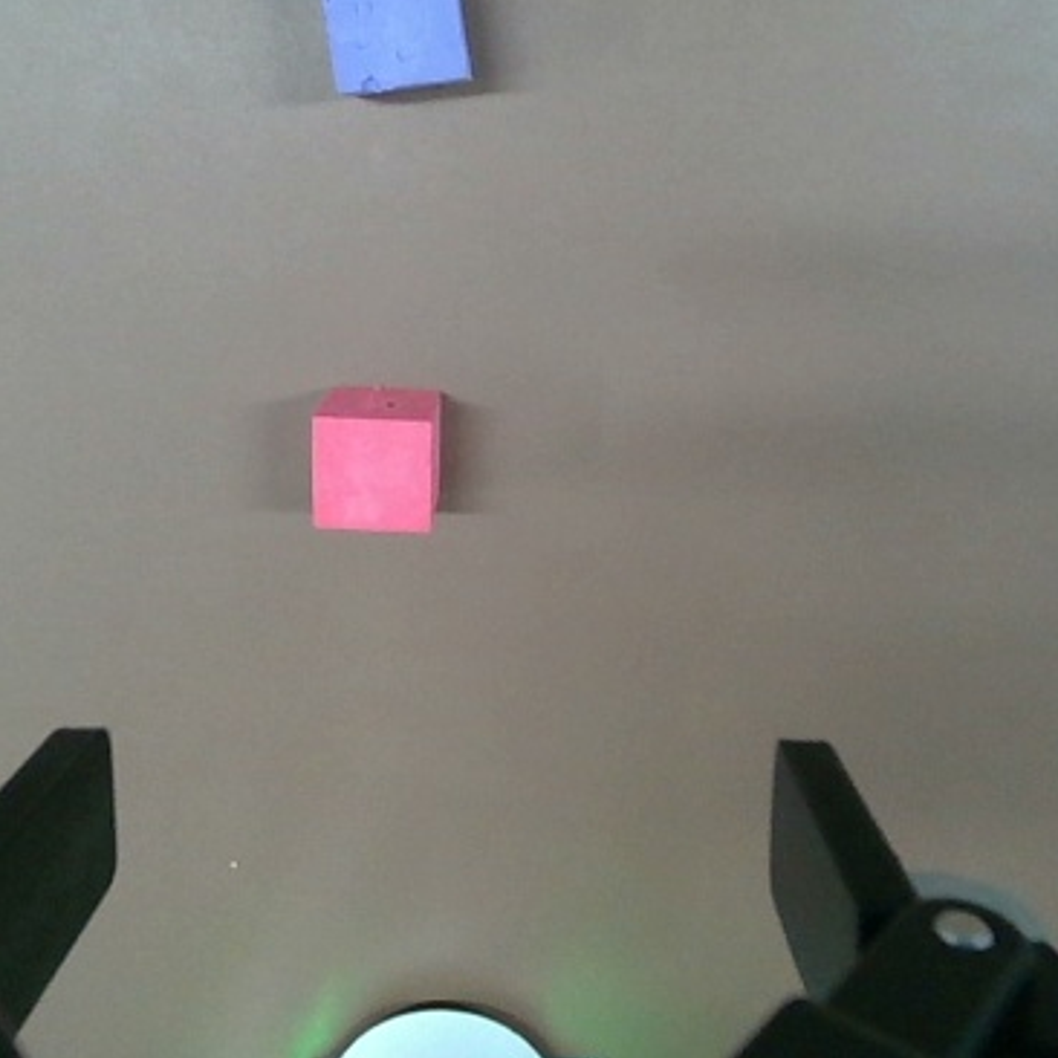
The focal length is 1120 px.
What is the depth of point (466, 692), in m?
0.653
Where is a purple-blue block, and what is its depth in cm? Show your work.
Position in the image: (394, 4)
Edge pixels: (329, 31), (460, 12)
Span in the image = sqrt((460 - 329)^2 + (31 - 12)^2) = 132 px
Real span ≈ 6.1 cm
Distance = focal length * real span / span in the image = 1120 * 6.1 / 132 = 51.8 cm
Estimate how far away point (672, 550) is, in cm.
63.1
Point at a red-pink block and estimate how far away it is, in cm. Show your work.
Position in the image: (374, 432)
Edge pixels: (377, 388), (377, 530)
Span in the image = 530 - 388 = 142 px
Real span ≈ 7.4 cm
Distance = focal length * real span / span in the image = 1120 * 7.4 / 142 = 58.4 cm
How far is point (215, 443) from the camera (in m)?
0.619
